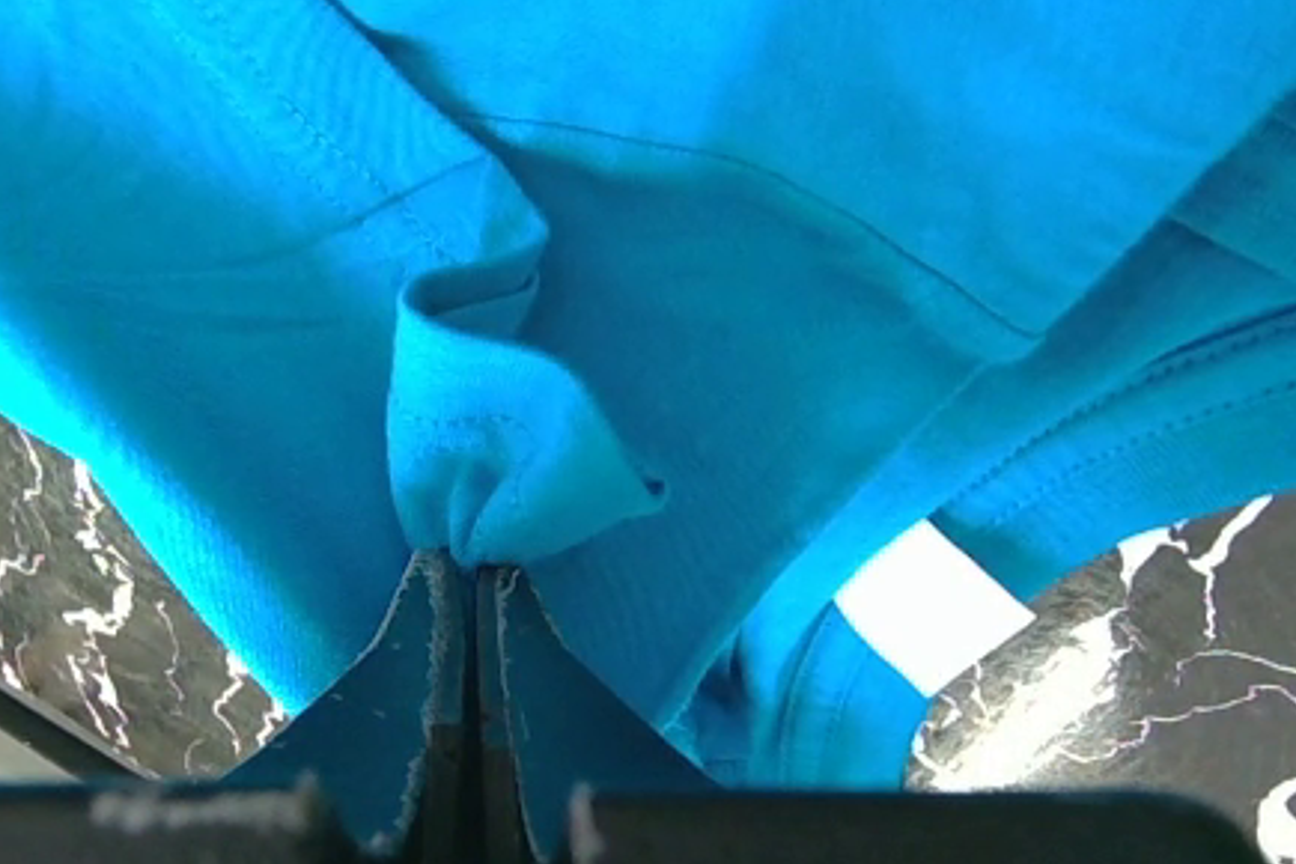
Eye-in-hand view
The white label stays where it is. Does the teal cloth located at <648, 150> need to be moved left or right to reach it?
right

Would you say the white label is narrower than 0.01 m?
no

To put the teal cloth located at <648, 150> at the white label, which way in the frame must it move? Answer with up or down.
down

